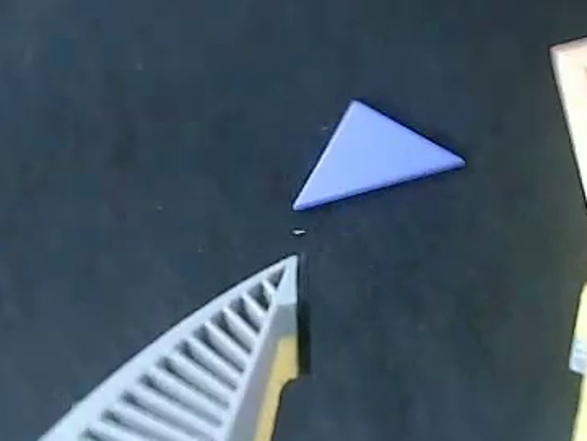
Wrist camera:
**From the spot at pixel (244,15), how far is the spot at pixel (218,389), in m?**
That's roughly 0.222 meters.

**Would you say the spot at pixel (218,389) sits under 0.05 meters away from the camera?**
nope

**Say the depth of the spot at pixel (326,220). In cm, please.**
28.2 centimeters, roughly.

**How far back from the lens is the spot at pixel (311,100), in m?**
Around 0.285 meters.

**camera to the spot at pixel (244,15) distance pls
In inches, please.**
11.6 inches or so.

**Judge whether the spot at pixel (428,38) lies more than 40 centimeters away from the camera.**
nope

